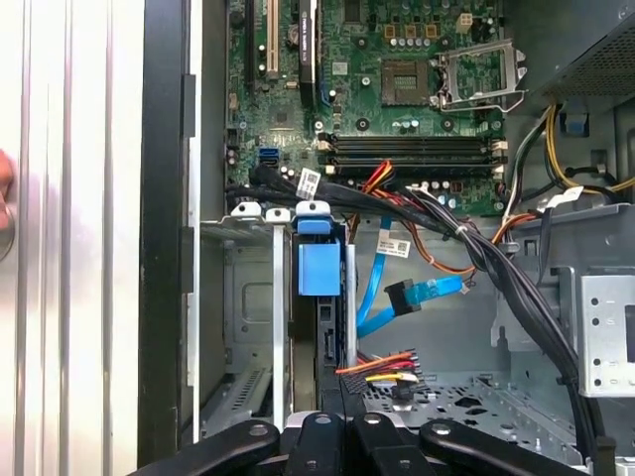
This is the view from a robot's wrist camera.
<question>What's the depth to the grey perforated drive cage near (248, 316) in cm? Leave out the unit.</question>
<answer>35.1</answer>
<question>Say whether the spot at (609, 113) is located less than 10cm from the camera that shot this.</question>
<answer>no</answer>
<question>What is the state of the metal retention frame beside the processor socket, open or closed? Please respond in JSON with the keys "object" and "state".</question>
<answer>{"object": "processor socket retention frame", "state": "open"}</answer>
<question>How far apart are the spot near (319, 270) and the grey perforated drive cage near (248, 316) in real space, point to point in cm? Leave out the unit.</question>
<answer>17.1</answer>
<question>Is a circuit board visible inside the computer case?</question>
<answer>Yes, a circuit board is visible inside the case.</answer>
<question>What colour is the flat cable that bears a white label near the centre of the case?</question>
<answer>Bright blue</answer>
